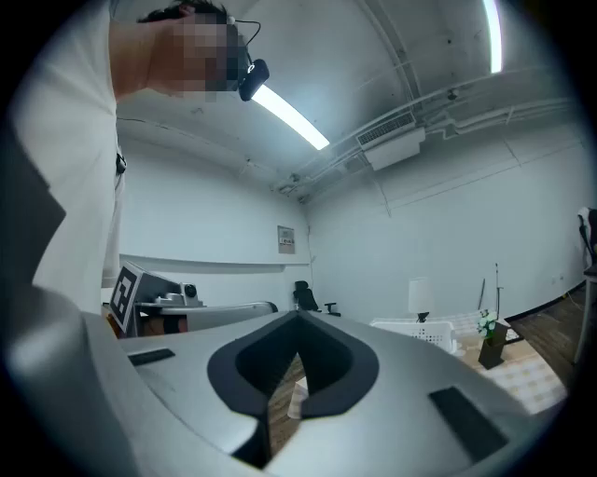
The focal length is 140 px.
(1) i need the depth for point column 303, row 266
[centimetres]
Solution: Around 285 cm
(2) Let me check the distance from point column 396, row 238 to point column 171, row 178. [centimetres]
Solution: Around 335 cm
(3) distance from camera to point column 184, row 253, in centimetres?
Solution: Around 142 cm
